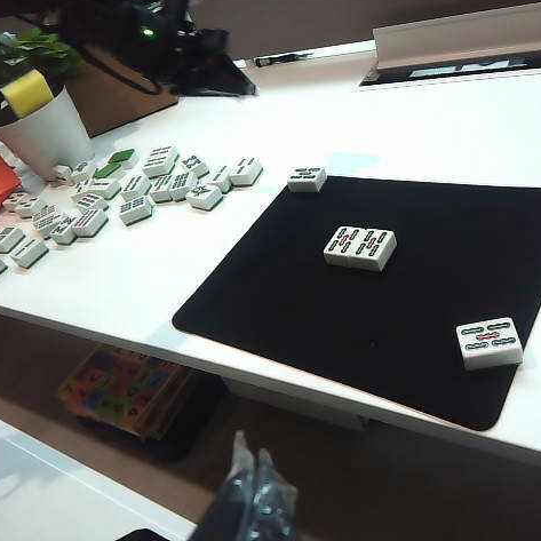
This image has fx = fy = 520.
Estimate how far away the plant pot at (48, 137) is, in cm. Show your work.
True size ≈ 12.9 cm
Edge pixels: (19, 156), (80, 121)
Size in pixels = sqrt((80 - 19)^2 + (156 - 121)^2) = 70 px
Depth = focal length * true size / size in pixels = 520 * 12.9 / 70 = 95.8 cm
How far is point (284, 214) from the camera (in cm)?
67.5
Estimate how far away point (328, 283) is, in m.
0.552
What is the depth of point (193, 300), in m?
0.606
